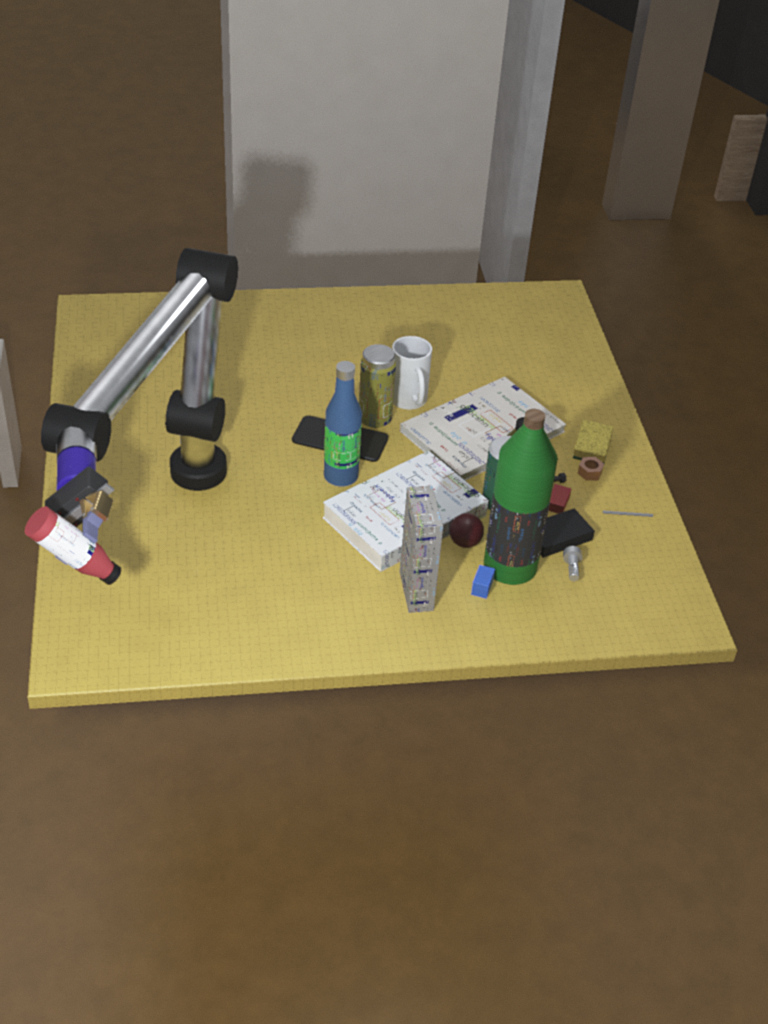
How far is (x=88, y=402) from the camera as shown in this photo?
6.506ft

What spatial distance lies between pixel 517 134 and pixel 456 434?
171.3 cm

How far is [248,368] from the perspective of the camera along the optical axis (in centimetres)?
253.6

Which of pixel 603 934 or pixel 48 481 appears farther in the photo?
pixel 603 934

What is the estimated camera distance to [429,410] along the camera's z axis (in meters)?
2.446

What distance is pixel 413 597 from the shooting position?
6.824 feet

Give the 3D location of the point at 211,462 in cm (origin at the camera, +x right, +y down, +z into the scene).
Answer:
(-28.9, -8.3, 227.8)

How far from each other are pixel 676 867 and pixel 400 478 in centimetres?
109.5

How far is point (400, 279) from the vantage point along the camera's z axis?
3559 millimetres

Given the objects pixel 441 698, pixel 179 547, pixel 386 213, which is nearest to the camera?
pixel 179 547

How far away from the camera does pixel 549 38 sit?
11.587 ft

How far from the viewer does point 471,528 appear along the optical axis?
217.7cm

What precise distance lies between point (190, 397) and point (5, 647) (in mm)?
1193

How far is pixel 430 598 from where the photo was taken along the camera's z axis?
208.7cm

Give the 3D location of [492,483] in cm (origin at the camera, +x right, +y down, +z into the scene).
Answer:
(17.9, -4.7, 224.0)

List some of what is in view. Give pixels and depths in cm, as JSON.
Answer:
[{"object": "mug", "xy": [411, 372], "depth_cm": 241.6}, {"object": "block", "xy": [559, 498], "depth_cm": 228.8}]

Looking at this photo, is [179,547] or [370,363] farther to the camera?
[370,363]

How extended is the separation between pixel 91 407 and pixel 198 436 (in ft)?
0.865
